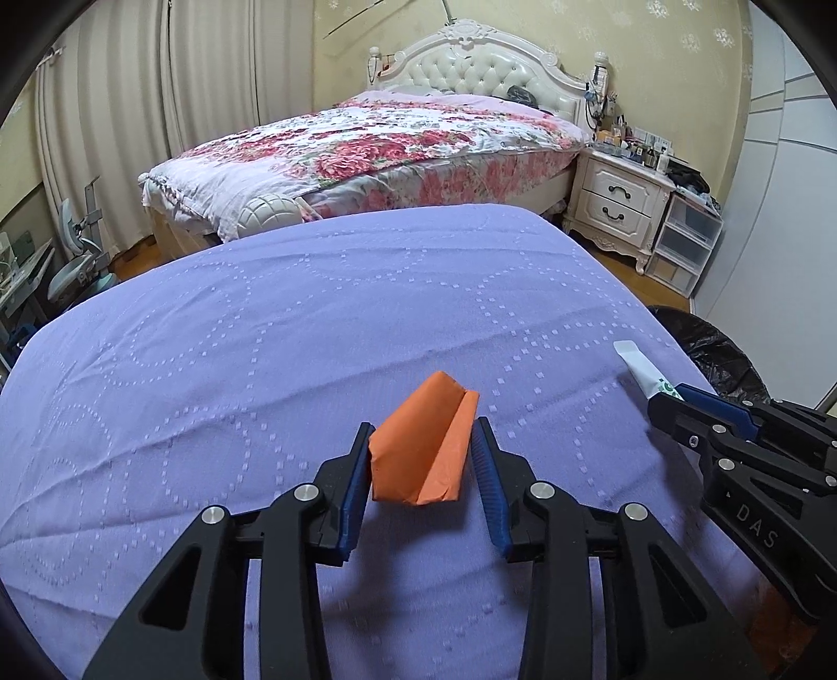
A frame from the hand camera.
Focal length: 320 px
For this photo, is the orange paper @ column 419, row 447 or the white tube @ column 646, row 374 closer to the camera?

orange paper

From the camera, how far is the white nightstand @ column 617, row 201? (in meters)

1.291

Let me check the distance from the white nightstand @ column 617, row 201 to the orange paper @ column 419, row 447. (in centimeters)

174.3

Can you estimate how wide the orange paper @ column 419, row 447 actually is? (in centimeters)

3.3

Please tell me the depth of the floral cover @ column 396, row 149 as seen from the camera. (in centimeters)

55.3

